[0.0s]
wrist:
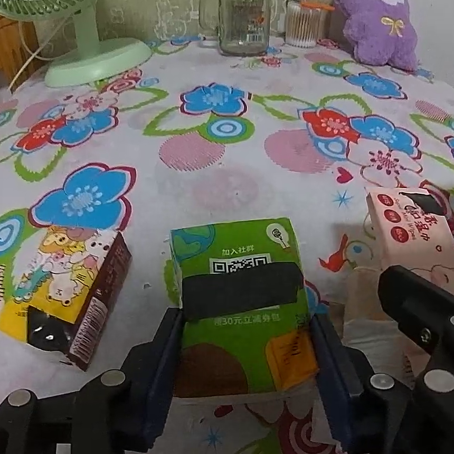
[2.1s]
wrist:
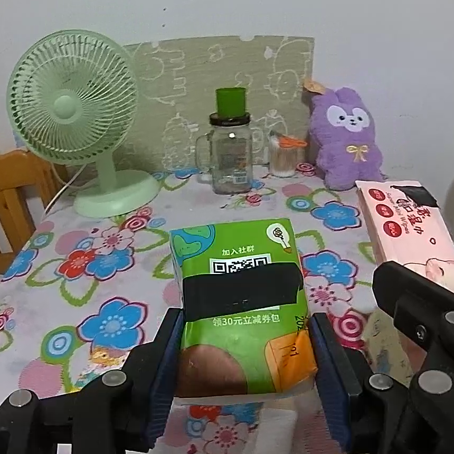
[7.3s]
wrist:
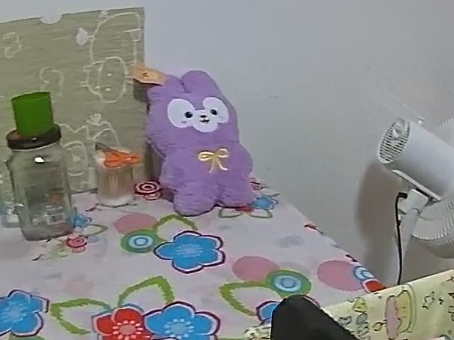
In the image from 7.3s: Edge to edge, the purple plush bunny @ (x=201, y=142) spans 133 mm.
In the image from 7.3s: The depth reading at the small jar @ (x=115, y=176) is 647 mm.
